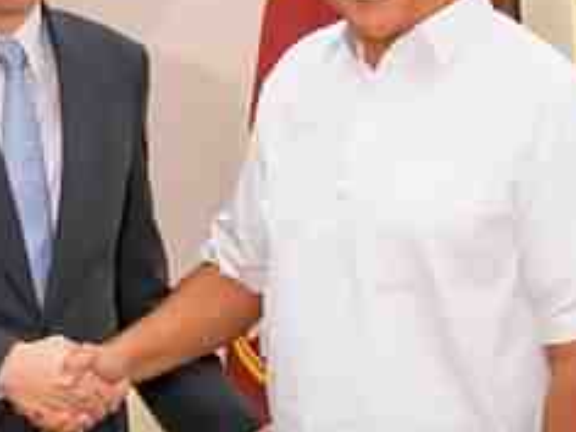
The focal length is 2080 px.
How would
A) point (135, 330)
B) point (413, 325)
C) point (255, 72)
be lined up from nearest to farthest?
point (413, 325), point (135, 330), point (255, 72)

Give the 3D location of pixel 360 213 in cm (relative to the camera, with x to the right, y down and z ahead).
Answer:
(7, 0, 214)

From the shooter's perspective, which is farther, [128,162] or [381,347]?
[128,162]

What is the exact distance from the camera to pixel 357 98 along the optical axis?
221cm

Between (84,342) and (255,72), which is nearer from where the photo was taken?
(84,342)

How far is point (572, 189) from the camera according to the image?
213 cm

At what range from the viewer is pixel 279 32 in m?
3.61

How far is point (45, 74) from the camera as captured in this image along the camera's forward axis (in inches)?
98.7

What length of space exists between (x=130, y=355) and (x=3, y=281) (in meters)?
0.20

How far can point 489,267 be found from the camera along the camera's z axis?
7.00 ft

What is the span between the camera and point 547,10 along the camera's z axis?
3.93 metres

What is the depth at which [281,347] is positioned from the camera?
7.27 ft

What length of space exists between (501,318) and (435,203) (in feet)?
0.44

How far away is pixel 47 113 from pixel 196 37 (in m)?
1.51

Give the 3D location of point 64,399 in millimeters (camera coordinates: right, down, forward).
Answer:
(-253, 208, 2348)

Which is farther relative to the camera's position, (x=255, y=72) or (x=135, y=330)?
(x=255, y=72)

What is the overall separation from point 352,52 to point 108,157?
378 millimetres

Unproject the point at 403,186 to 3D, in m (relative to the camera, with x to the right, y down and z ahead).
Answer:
(0.12, -0.03, 2.14)

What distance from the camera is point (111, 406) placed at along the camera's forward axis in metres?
2.44

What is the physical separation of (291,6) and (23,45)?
117cm

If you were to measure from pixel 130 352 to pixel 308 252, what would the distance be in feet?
1.35

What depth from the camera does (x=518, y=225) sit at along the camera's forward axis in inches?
84.0

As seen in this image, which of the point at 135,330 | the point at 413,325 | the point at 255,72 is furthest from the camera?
the point at 255,72
